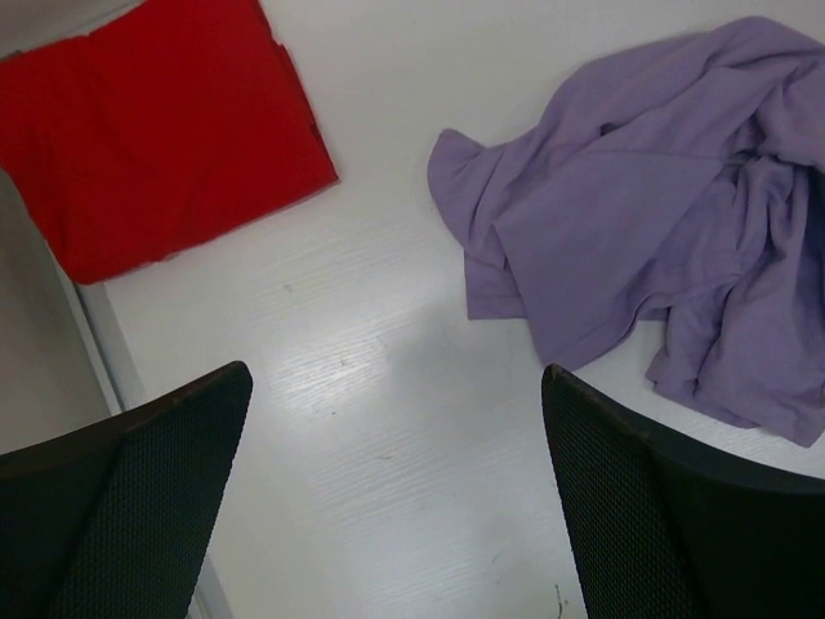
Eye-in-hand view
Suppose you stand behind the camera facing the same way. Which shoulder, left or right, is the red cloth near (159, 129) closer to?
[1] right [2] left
2
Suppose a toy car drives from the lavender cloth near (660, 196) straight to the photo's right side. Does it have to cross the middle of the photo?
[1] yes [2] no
2
